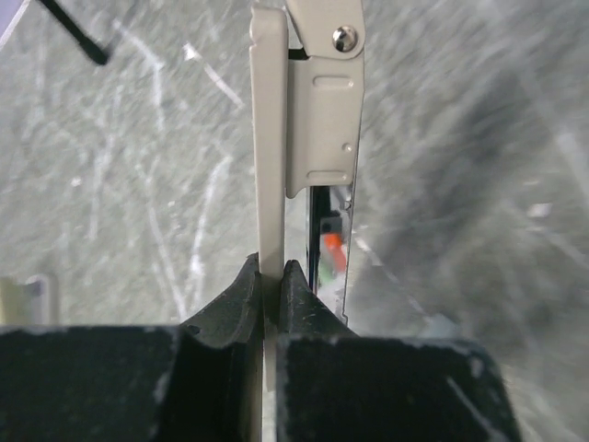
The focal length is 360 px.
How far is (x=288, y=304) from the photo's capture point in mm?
95

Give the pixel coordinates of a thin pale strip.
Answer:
[269,157]

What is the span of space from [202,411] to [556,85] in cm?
23.9

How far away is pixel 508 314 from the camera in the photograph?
0.193m

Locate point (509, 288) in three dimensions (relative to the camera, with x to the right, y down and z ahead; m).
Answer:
(0.118, 0.036, 0.194)

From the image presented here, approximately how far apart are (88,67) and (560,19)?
0.414 metres

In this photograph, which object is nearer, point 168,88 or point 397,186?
point 397,186

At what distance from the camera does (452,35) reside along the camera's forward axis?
0.223 meters

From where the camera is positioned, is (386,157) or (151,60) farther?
(151,60)

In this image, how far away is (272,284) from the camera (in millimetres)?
111

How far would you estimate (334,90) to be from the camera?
10.1 centimetres

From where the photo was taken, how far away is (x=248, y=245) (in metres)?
0.270

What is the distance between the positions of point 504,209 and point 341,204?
125mm

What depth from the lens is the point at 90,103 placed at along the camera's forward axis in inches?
14.69

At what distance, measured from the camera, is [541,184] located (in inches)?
7.61

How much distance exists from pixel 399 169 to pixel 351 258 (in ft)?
0.211

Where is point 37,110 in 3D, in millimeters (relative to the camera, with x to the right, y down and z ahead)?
(-299, -131, 415)

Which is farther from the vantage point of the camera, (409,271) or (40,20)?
(40,20)
